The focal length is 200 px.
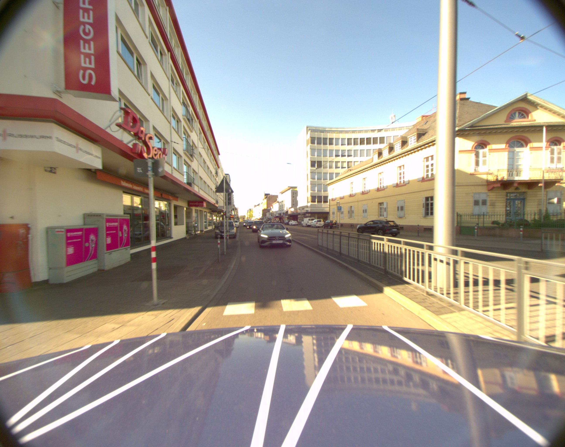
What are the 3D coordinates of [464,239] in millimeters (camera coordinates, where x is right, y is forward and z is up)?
(13947, 15319, -1048)

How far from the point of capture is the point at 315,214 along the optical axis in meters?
62.3

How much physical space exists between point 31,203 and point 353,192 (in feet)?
113

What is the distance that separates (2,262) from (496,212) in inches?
1083

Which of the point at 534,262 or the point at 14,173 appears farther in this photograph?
the point at 534,262

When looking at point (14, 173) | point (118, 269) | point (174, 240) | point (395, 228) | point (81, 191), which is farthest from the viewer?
point (395, 228)

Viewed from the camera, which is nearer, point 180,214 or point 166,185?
point 166,185

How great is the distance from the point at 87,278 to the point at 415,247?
1409 centimetres

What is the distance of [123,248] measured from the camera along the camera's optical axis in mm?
6980

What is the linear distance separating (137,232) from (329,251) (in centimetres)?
990

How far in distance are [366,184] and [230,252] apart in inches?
1023

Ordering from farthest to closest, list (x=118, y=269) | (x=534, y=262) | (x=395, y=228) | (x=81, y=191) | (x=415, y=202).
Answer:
(x=415, y=202)
(x=395, y=228)
(x=534, y=262)
(x=118, y=269)
(x=81, y=191)

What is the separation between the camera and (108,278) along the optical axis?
5762 mm

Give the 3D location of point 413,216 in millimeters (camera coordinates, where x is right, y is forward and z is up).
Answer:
(14270, 21764, 969)

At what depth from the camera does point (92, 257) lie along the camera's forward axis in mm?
5747

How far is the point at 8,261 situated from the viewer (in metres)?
4.14

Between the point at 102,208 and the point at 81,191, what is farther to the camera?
the point at 102,208

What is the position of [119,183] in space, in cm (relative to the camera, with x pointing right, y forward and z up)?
(-581, 702, 149)

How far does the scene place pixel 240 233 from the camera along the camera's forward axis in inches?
985

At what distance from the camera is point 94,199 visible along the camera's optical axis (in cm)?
636

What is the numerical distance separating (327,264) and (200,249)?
769cm

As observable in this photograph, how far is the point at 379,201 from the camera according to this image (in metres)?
27.2

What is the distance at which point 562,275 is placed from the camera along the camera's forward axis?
18.1ft
